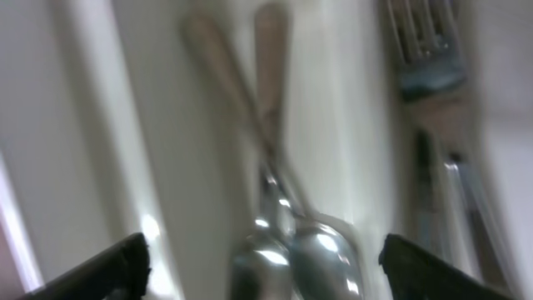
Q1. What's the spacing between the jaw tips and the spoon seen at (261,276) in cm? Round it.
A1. 8 centimeters

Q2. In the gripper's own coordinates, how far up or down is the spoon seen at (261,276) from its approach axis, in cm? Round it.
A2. down: 7 centimeters

